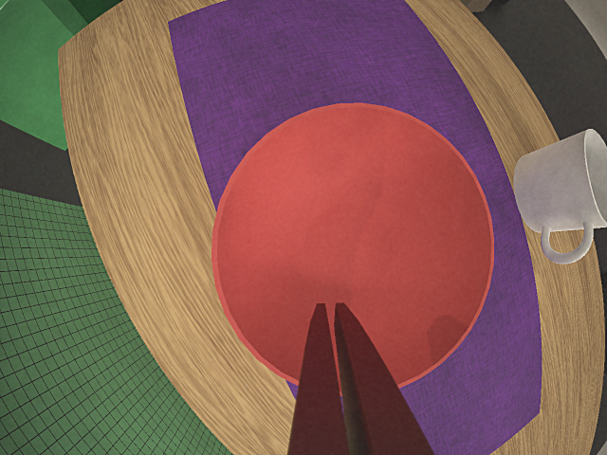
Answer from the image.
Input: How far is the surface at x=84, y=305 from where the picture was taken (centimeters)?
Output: 44 cm from the camera.
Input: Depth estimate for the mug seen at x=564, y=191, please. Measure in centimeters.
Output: The depth is 15 cm.
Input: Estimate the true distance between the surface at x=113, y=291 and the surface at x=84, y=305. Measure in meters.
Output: Around 0.13 m, point to point.
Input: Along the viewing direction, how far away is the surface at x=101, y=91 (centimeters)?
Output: Somewhere near 19 cm.
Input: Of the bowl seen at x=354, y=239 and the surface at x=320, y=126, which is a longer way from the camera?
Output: The bowl seen at x=354, y=239 is the more distant one.
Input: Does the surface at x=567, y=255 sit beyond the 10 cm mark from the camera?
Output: yes
